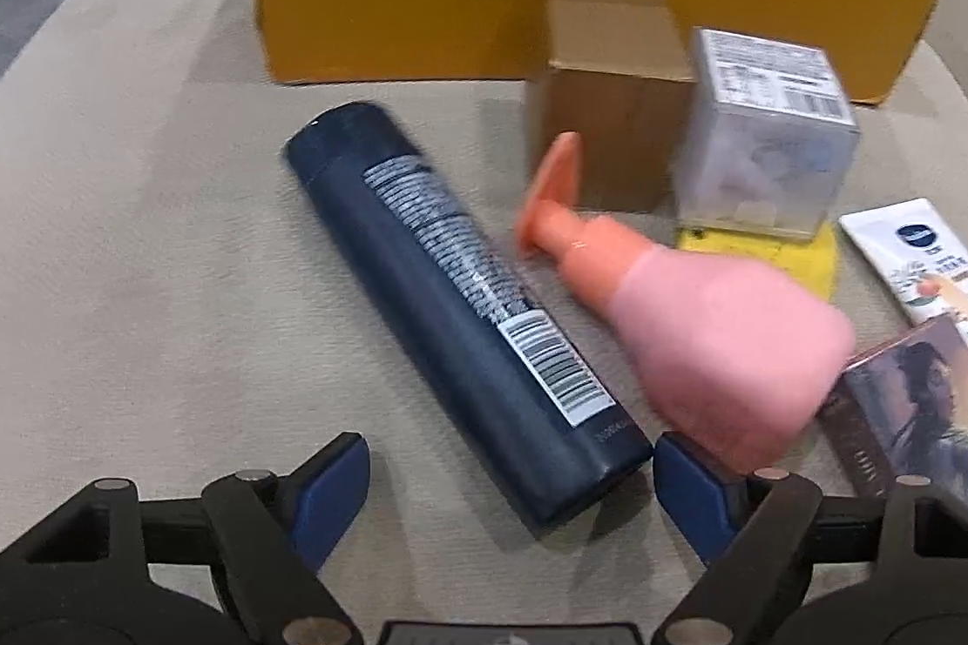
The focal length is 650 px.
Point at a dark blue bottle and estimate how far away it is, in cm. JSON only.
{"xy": [456, 311], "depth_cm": 15.0}
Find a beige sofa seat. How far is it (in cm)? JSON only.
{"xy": [116, 276], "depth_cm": 18.3}
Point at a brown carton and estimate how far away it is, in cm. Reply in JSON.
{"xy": [612, 102], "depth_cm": 17.6}
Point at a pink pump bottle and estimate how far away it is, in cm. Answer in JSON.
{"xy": [708, 328], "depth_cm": 14.9}
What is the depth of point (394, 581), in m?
0.143
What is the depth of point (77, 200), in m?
0.202
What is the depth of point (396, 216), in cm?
16.3
